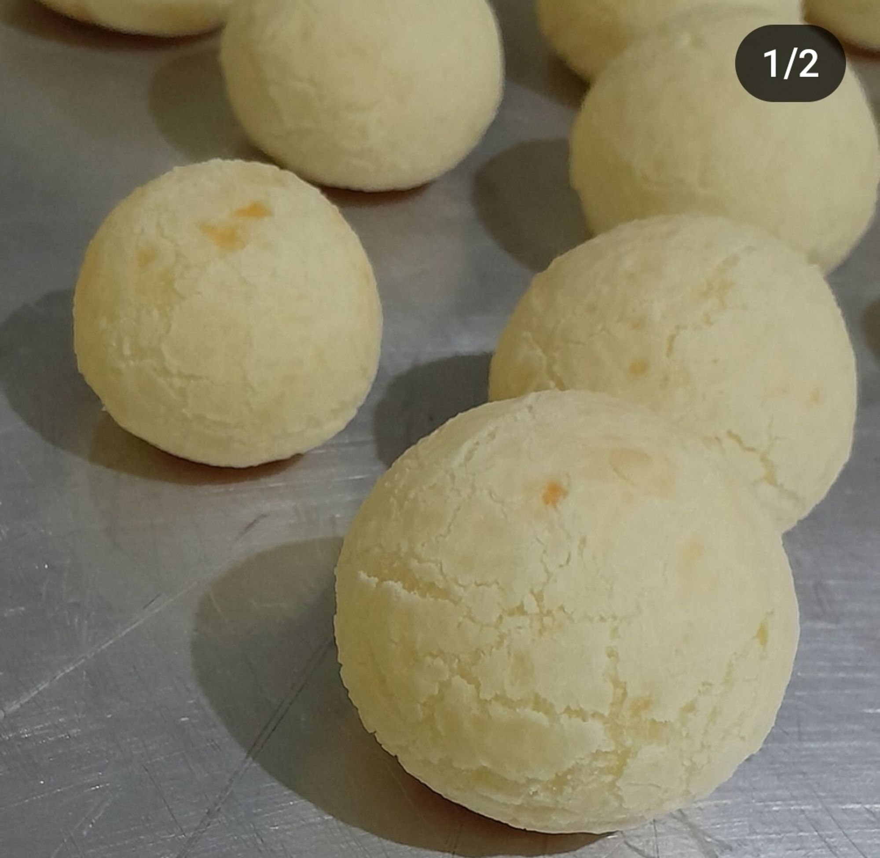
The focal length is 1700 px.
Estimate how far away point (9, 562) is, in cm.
24.4
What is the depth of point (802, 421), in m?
0.232
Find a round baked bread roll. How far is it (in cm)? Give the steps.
Pixel: (565, 612)
Opposite edges: (343, 549), (786, 679)
Apparent size = √((786 − 343)² + (679 − 549)²) = 462 px
Physical size ≈ 5.4 cm
Depth = focal length × physical size ÷ apparent size = 1700 × 5.4 ÷ 462 = 19.9 cm
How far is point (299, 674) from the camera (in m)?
0.236
